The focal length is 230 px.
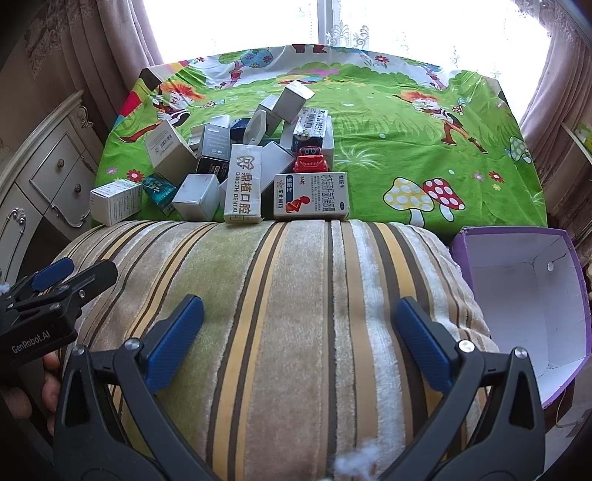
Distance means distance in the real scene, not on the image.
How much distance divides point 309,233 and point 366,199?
0.12 metres

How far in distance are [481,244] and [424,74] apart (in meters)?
0.57

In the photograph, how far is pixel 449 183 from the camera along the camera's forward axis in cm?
25.9

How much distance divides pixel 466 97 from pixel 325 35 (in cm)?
48.9

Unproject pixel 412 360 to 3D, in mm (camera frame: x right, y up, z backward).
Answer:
(50, -58, -80)

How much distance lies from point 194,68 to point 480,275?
0.82m

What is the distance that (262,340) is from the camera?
9.3 cm

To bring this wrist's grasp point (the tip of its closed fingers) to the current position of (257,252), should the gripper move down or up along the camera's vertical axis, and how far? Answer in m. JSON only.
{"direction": "up", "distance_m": 0.022}

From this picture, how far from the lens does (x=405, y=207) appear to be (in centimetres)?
23.9

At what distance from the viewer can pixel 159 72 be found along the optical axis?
15.16 inches

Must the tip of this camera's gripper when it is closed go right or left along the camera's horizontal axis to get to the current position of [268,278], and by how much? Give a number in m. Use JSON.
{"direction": "left", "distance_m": 0.018}

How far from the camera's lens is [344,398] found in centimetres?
7.0

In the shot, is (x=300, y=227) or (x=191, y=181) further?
(x=191, y=181)

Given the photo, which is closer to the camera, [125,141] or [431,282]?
[431,282]

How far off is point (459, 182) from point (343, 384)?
1.001ft

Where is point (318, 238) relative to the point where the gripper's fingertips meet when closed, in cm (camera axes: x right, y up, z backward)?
(1.1, 3.1, -2.2)

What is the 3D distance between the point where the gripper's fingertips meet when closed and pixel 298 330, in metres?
0.04

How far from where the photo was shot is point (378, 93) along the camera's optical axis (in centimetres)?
43.1

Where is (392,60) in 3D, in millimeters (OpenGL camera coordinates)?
(288, 525, -518)

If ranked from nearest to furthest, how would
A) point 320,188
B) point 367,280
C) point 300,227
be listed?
1. point 367,280
2. point 300,227
3. point 320,188

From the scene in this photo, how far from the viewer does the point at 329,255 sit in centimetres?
13.4

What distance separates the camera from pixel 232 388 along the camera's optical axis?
74mm

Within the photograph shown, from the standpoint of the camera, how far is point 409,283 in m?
0.12

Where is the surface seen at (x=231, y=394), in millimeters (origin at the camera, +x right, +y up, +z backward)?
(-28, -67, -72)

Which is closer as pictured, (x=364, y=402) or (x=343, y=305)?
(x=364, y=402)

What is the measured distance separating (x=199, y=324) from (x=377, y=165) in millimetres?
272

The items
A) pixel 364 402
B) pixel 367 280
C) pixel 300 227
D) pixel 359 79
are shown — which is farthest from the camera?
pixel 359 79
